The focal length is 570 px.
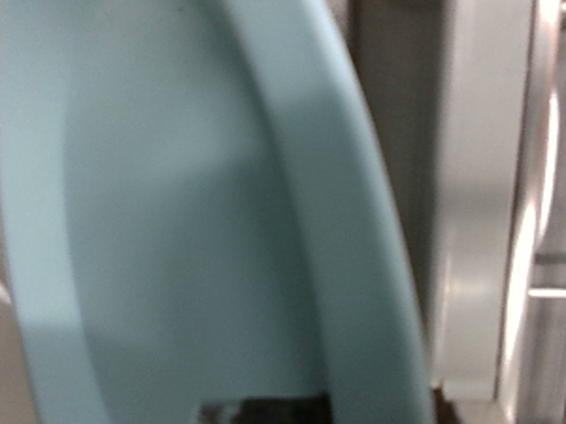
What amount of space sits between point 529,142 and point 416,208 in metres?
0.03

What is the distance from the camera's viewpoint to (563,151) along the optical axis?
200mm

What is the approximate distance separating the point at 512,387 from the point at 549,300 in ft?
0.34

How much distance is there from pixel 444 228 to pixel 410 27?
49mm

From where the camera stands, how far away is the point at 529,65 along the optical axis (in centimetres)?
10.6

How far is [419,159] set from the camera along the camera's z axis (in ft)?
0.40

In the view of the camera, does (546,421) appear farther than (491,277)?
Yes

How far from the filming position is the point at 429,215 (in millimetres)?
115

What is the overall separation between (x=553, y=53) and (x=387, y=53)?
0.184 ft

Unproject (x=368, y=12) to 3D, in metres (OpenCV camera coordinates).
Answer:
(0.028, -0.065, 0.188)

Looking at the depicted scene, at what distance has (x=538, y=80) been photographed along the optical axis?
10.8 cm

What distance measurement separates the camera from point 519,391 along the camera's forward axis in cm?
22.5

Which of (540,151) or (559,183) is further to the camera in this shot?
(559,183)

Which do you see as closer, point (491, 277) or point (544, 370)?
point (491, 277)

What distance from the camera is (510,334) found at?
11.9 cm

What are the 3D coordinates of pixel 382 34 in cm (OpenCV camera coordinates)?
(2.9, -5.1, 16.7)

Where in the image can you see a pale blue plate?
[187, 196]

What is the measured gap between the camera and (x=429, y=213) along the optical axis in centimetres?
11.5
